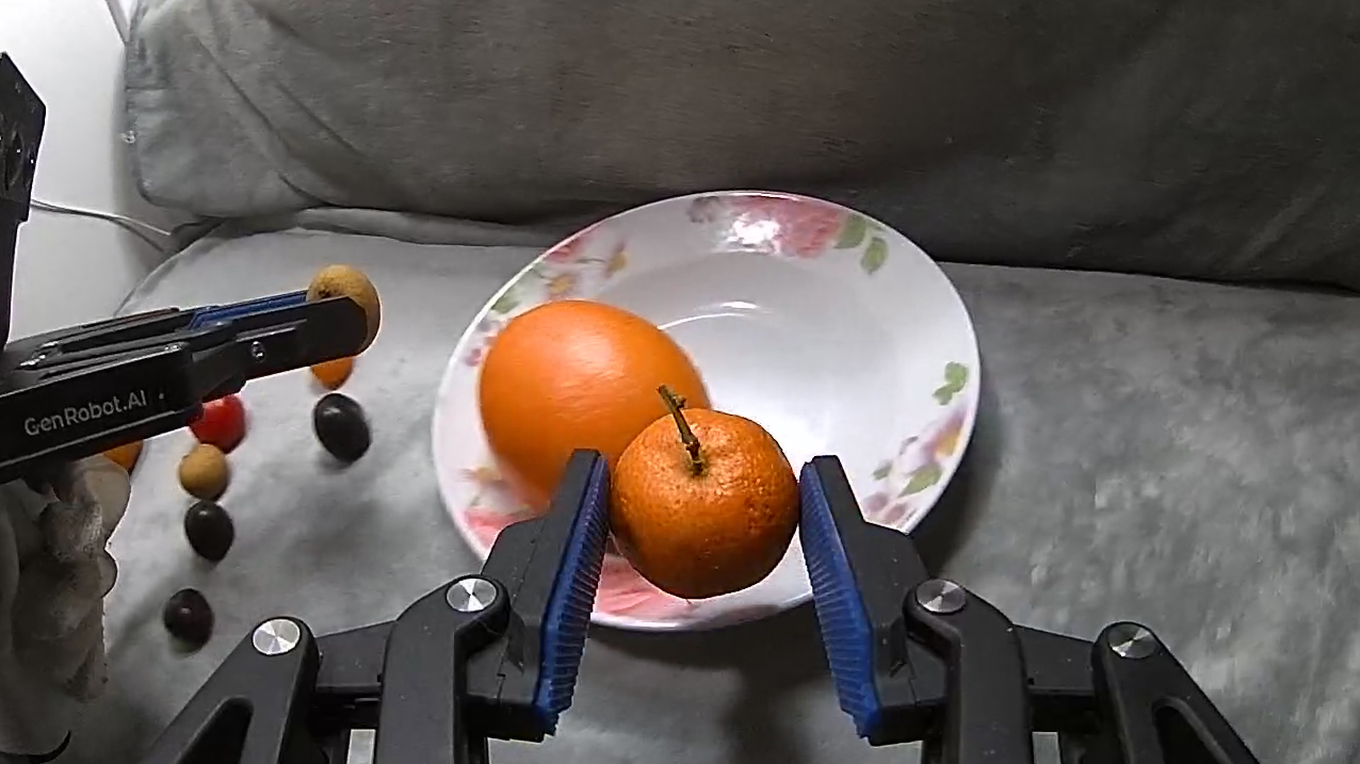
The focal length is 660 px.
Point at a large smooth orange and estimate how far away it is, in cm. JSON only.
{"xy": [571, 375], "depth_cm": 16.7}
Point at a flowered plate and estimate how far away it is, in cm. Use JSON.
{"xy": [820, 327], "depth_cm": 23.7}
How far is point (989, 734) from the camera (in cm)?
5.3
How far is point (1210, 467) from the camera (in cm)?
16.5
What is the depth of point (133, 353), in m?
0.108
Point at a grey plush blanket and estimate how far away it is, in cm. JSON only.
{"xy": [1051, 23], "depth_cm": 18.7}
